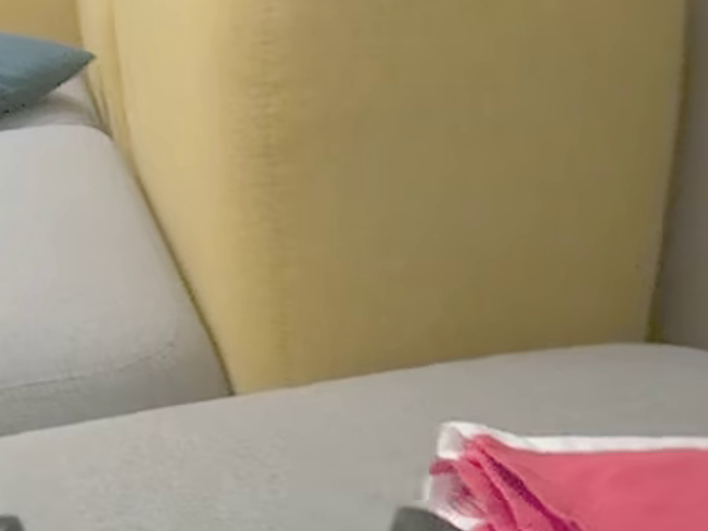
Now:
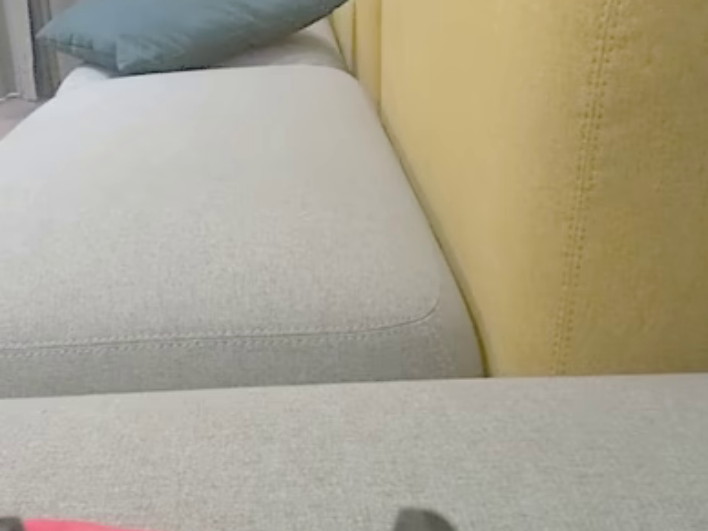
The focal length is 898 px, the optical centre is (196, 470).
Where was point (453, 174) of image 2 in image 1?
[182, 216]
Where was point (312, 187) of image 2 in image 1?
[57, 241]
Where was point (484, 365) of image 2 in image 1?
[227, 386]
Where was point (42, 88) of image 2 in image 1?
out of view
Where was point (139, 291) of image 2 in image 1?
out of view
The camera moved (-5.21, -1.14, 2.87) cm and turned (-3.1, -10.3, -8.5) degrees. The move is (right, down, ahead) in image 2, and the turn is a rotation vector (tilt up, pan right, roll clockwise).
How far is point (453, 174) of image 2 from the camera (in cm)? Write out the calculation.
Match in image 1: (182, 216)
Lens distortion: small
Without the rotation = (182, 216) rotated by (3.1, 10.3, 8.5) degrees = (388, 171)
Disparity in x = 388 - 453 = -65 px
Pixels from centre = 388 - 196 = 192 px
Depth = (focal length · move right - pixels from centre · move ahead) / disparity = (898 · (-5.21) - 192 · 2.87) / (-65) = (-4678.58 - 551.04) / (-65) = -5229.62 / (-65) = 80.5 cm
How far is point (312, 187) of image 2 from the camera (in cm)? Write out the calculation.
Match in image 1: (57, 241)
Lens distortion: small
Without the rotation = (57, 241) rotated by (3.1, 10.3, 8.5) degrees = (257, 184)
Disparity in x = 257 - 312 = -55 px
Pixels from centre = 257 - 196 = 61 px
Depth = (focal length · move right - pixels from centre · move ahead) / disparity = (898 · (-5.21) - 61 · 2.87) / (-55) = (-4678.58 - 175.07) / (-55) = -4853.65 / (-55) = 88.2 cm
